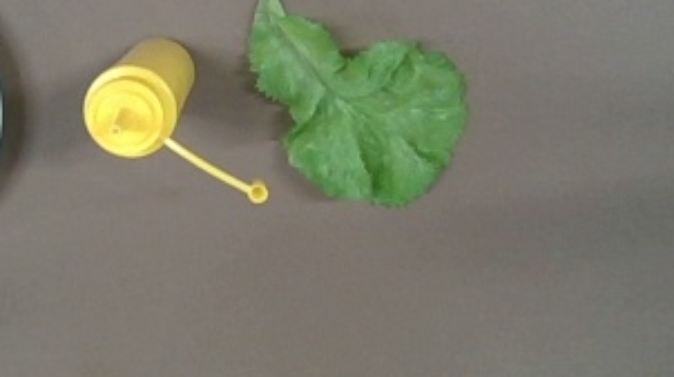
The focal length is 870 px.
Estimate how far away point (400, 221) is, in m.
0.596
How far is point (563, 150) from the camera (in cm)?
58.6
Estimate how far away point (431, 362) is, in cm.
61.6
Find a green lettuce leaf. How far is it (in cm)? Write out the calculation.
Pixel: (369, 114)
Edge pixels: (254, 75), (454, 150)
Span in pixels = √((454 - 254)² + (150 - 75)²) = 214 px
True span ≈ 14.3 cm
Depth = focal length · true span / span in pixels = 870 · 14.3 / 214 = 58.1 cm
